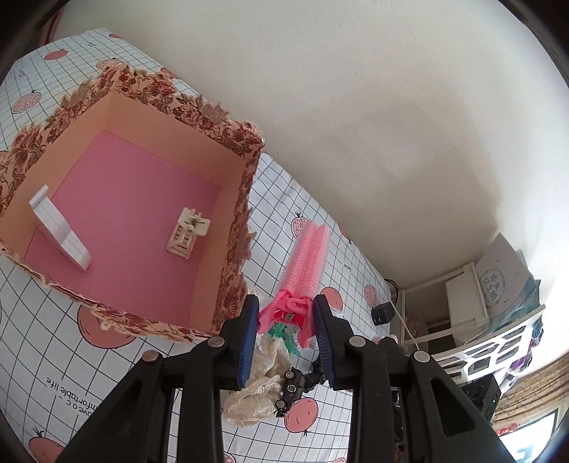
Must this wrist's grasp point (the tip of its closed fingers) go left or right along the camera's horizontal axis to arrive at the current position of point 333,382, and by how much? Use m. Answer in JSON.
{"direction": "right", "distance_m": 0.019}

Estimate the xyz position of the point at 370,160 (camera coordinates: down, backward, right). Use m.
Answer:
(-0.194, -0.449, 0.199)

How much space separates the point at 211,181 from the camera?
1.025 ft

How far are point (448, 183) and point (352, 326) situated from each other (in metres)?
0.409

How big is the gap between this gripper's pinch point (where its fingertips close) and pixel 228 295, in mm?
56

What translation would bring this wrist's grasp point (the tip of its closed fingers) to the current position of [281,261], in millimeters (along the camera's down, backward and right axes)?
(-7, -225, -3)

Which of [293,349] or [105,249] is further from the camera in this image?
[293,349]

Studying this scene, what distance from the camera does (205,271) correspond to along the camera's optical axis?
0.758 feet

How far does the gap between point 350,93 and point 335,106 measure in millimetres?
46

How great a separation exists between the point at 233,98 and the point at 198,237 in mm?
373

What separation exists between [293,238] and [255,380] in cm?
25.8

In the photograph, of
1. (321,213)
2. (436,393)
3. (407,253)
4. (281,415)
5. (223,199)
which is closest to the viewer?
(436,393)

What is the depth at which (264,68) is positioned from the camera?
361 millimetres

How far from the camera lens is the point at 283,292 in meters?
0.119

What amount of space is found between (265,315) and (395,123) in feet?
1.521

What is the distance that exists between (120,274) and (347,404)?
1.406 feet

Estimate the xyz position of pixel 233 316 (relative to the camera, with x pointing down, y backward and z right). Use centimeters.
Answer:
(5.1, -14.6, -3.6)

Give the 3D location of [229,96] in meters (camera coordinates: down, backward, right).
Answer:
(-0.355, -0.424, -0.130)

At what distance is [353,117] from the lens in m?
0.393

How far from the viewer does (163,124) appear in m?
0.221

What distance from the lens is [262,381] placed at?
0.207m

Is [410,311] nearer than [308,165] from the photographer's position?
No

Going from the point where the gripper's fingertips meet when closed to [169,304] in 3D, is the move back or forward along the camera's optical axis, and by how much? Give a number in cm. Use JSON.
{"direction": "forward", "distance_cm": 8.2}

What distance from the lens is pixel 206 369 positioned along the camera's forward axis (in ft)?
0.204

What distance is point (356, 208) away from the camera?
55.0cm

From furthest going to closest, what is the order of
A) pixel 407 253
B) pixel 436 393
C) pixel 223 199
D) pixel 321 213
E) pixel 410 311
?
pixel 410 311 → pixel 407 253 → pixel 321 213 → pixel 223 199 → pixel 436 393

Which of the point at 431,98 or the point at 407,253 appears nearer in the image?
the point at 431,98
